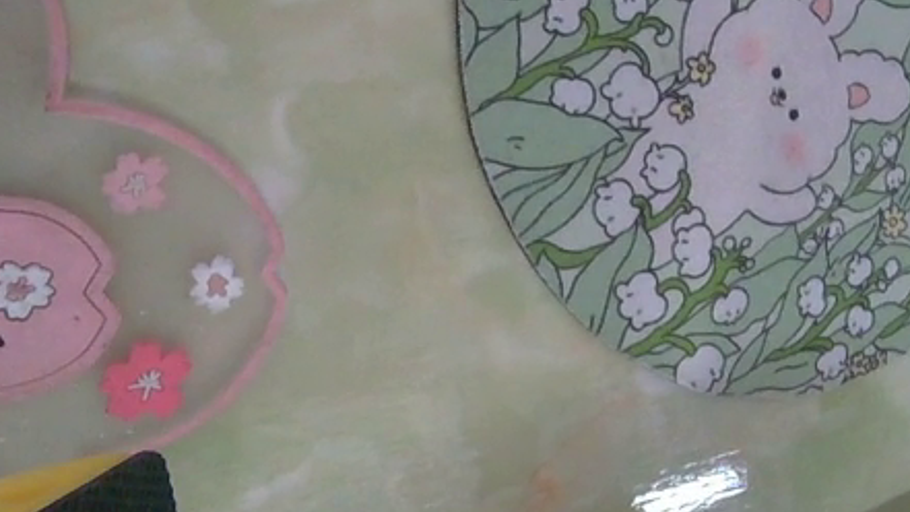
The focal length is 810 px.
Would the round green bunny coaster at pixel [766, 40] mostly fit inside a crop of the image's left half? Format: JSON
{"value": "no"}
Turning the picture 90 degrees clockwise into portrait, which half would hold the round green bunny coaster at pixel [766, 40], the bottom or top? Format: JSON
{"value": "bottom"}
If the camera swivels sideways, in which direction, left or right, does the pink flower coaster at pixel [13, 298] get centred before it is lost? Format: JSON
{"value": "left"}
